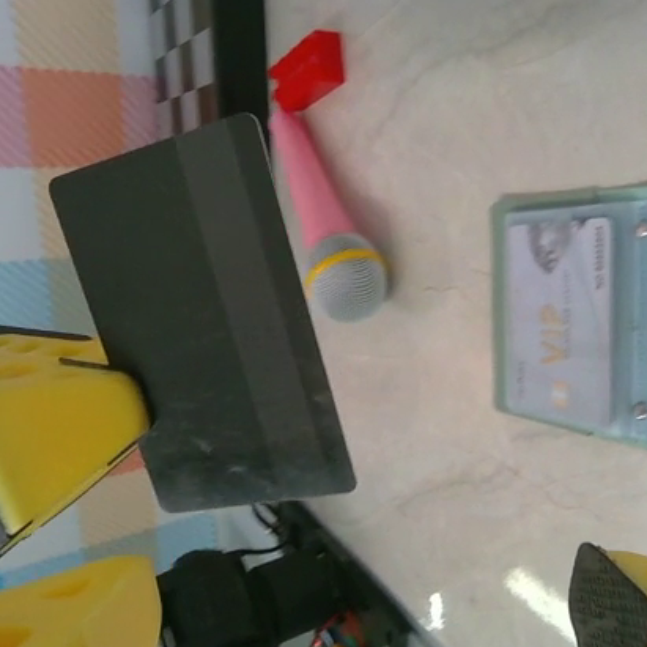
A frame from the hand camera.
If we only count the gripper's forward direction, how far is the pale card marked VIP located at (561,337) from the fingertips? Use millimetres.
176 millimetres
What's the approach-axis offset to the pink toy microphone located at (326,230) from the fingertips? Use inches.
12.2 inches
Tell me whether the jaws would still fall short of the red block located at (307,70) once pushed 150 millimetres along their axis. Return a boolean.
true
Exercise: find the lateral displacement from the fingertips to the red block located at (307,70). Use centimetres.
left: 3.6 centimetres
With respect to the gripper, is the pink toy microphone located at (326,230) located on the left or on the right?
left
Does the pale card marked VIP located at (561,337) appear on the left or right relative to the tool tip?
right
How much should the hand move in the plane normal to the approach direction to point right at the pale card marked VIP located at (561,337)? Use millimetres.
right: 86 millimetres / down: 40 millimetres
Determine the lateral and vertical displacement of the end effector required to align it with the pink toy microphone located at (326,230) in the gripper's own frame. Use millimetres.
left: 22 millimetres / down: 30 millimetres
